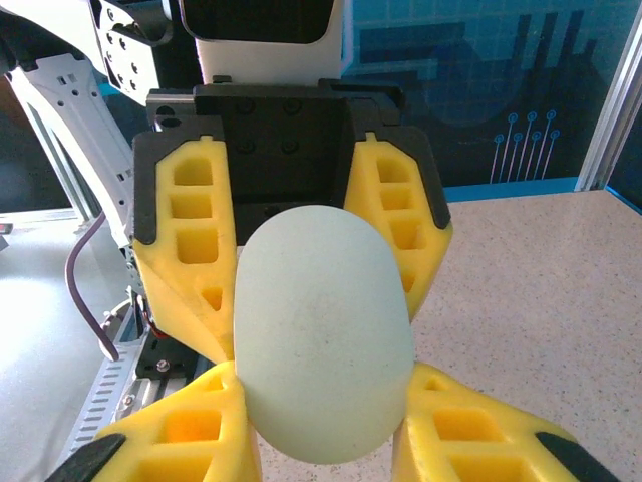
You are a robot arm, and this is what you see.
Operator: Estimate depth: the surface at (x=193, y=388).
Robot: 7.9 cm
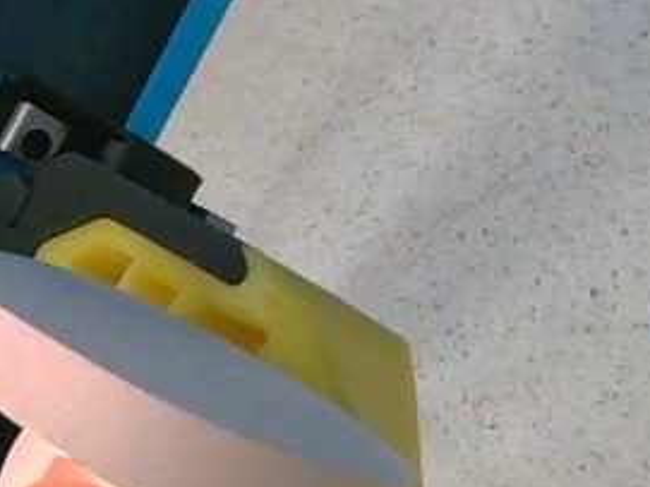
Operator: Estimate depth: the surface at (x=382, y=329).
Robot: 13.7 cm
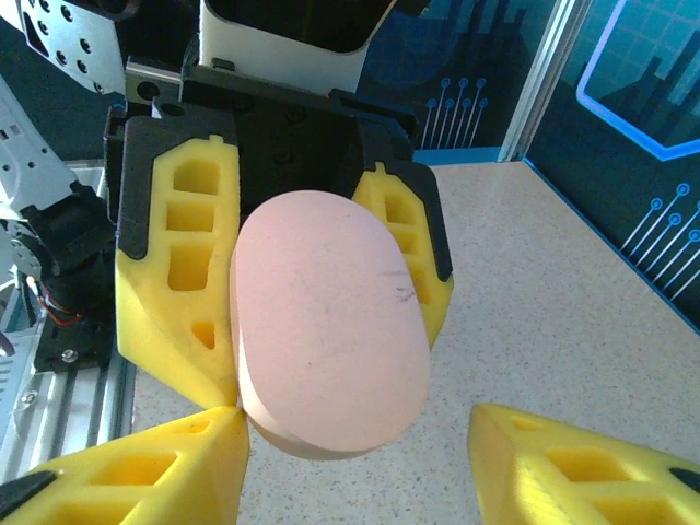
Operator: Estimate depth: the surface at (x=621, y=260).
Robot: 67.2 cm
